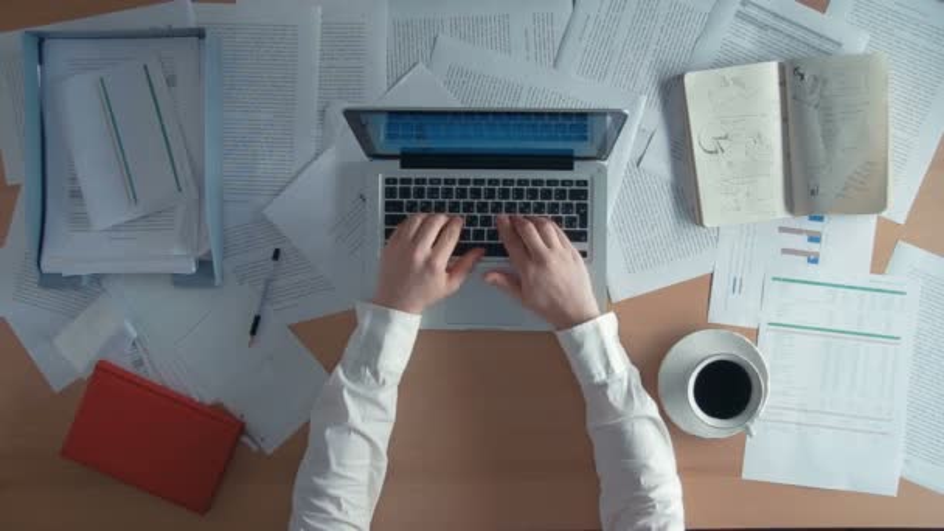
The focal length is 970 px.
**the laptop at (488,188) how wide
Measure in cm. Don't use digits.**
Thirty-two centimetres

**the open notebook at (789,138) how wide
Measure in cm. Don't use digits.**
Twenty-seven centimetres

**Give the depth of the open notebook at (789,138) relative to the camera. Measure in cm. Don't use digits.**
One hundred thirty-five centimetres

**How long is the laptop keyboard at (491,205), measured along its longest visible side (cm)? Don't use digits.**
Twenty-seven centimetres

